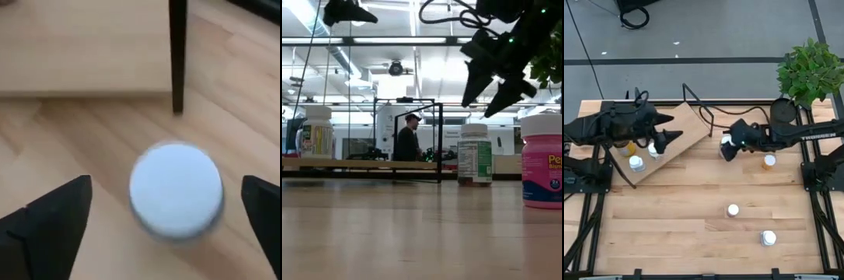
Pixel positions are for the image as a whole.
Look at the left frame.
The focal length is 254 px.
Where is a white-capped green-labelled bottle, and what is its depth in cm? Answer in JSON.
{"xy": [176, 187], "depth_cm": 13.6}
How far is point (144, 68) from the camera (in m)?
0.250
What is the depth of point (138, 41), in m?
0.263
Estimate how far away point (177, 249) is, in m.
0.230
